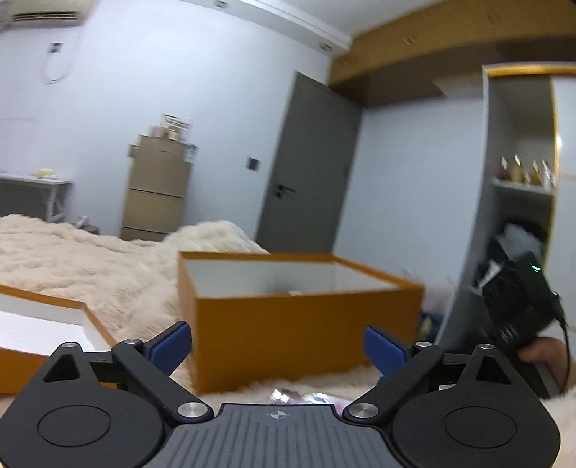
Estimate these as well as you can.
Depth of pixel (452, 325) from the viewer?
I'd estimate 1.25 m.
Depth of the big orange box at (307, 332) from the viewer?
I'd estimate 0.28 m.
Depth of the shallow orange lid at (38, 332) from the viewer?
I'd estimate 0.32 m.
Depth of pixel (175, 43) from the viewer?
I'd estimate 1.87 m.
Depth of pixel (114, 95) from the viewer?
I'd estimate 1.75 m.
